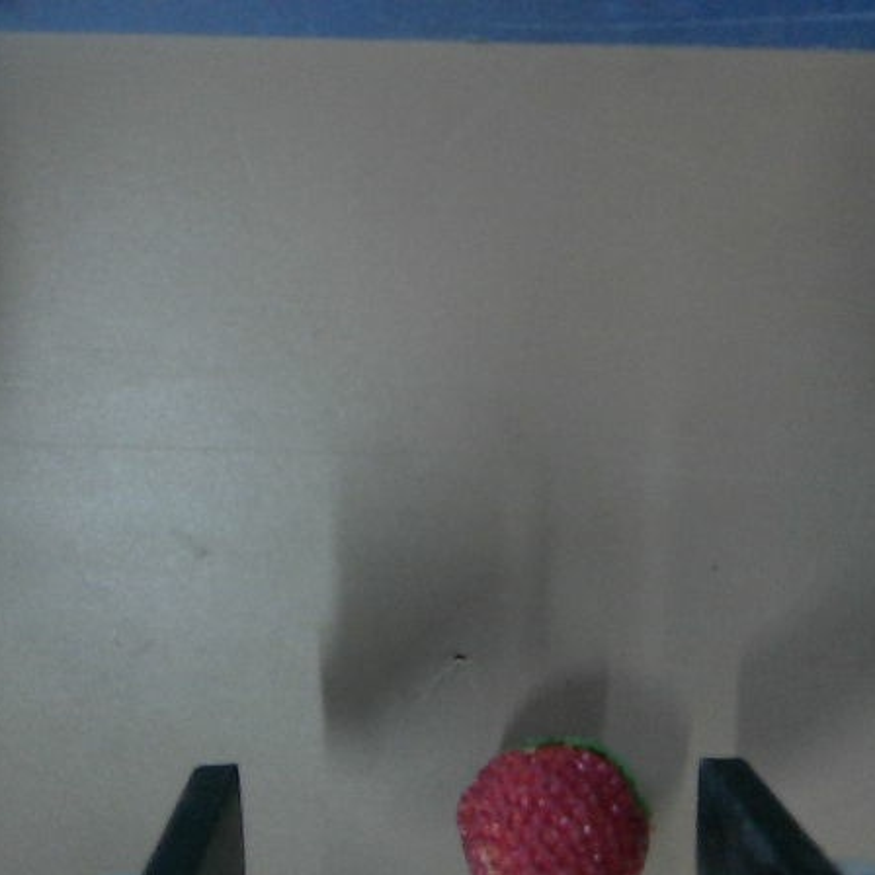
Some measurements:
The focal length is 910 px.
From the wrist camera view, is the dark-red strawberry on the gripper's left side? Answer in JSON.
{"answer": false}
